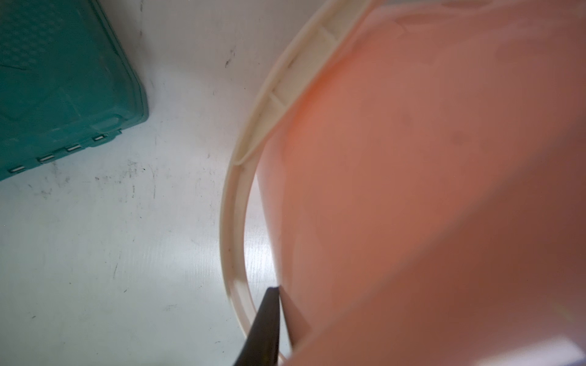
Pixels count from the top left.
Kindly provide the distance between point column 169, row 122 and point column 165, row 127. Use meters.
The vector from point column 169, row 122 to point column 165, row 127 has a length of 0.008 m.
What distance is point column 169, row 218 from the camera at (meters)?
The camera is separated from point column 169, row 218 by 0.257 m.
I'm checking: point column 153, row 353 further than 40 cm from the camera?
No.
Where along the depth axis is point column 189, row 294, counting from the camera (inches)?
Seen from the camera, point column 189, row 294 lies at a depth of 10.9 in.
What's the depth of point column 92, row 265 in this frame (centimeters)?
In camera coordinates, point column 92, row 265 has a depth of 24.2 cm.
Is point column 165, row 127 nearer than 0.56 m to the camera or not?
Yes.
